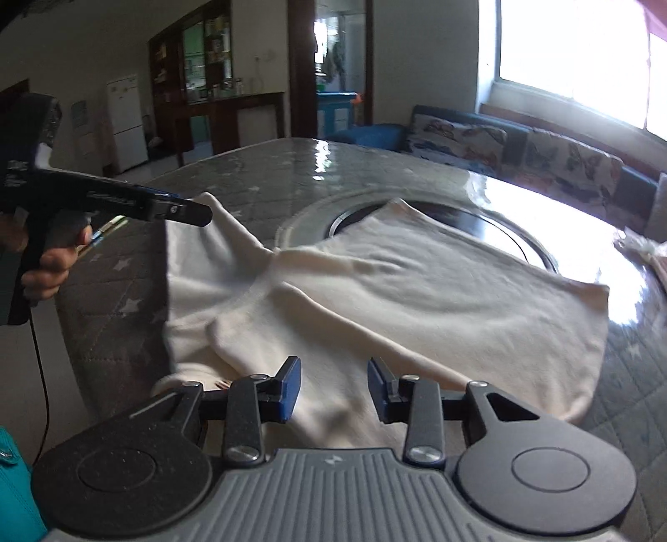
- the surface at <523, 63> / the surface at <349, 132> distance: 5.9 feet
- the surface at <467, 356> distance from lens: 0.6 feet
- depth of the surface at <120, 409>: 0.5 feet
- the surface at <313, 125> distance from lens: 8.9 feet
